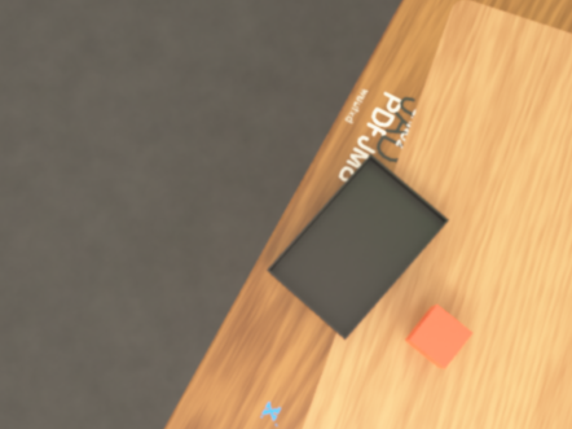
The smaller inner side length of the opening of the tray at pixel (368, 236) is 8.1 cm.
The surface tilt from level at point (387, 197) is 0 deg.
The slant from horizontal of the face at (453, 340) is 0 deg.
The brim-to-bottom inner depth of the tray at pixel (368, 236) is 1.1 cm.
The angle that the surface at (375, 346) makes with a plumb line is 90 deg.
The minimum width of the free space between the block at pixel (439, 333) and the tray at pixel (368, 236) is 3.5 cm.
